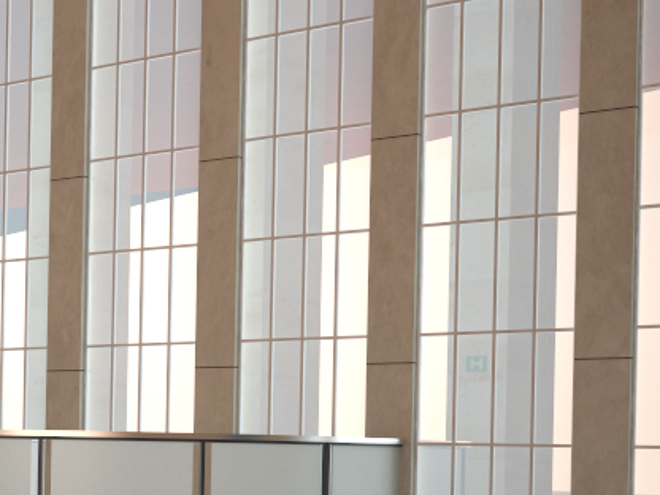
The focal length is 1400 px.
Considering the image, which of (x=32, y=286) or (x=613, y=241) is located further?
(x=32, y=286)

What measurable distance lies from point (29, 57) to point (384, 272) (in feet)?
28.8

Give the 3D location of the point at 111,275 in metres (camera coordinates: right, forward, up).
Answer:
(-3.89, 25.05, -0.47)

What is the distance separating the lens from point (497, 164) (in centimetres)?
2170

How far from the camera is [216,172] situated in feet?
78.9

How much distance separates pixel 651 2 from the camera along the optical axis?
20956mm

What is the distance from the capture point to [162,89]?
2501 cm

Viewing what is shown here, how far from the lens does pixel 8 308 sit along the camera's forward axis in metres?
26.2

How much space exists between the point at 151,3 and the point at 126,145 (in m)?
2.47

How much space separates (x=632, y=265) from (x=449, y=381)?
3.19m

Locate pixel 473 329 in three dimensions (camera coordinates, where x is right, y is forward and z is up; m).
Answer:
(2.14, 21.55, -1.24)

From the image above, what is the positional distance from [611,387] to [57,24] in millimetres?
12332

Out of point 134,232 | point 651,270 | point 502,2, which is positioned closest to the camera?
point 651,270

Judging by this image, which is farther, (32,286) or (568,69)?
(32,286)

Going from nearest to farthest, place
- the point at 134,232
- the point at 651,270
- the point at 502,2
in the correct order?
1. the point at 651,270
2. the point at 502,2
3. the point at 134,232

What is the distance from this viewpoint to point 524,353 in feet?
69.2

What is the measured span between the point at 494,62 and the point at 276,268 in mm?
4682

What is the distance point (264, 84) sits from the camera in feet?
78.7

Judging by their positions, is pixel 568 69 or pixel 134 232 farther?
pixel 134 232

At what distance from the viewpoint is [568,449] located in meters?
20.6

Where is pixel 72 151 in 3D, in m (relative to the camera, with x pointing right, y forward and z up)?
(-4.68, 25.67, 1.75)

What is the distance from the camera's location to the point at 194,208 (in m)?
24.3

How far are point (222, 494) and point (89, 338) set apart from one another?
7.23 m
